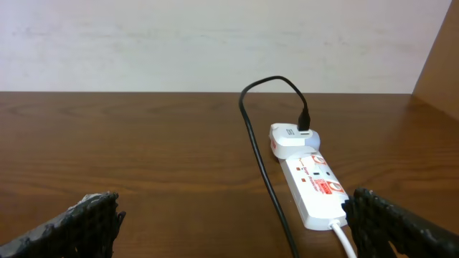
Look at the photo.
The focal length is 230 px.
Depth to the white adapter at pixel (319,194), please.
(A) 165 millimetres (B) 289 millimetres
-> (B)
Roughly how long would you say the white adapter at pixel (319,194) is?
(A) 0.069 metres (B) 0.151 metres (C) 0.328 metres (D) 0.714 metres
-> (B)
